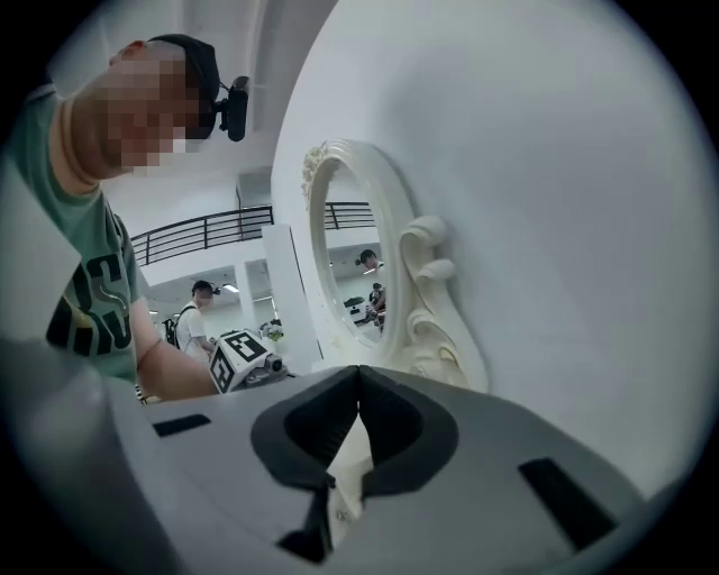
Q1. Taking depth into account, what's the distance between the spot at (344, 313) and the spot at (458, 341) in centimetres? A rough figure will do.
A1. about 48cm

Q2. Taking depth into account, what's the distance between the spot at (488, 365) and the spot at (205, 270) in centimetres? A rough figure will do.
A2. about 409cm

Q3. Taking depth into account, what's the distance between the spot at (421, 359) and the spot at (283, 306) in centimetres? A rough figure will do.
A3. about 126cm

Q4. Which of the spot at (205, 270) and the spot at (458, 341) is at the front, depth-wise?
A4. the spot at (458, 341)

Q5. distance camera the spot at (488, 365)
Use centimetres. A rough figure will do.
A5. about 19cm

